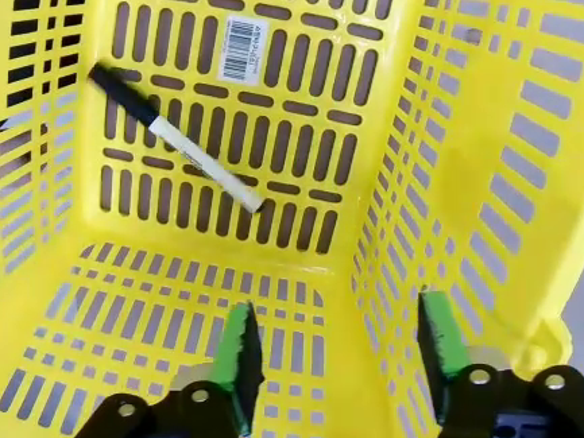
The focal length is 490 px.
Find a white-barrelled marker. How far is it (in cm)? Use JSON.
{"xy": [101, 76], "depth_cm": 27.7}
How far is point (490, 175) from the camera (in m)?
0.174
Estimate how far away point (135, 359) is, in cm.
23.8
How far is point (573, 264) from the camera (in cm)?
12.9
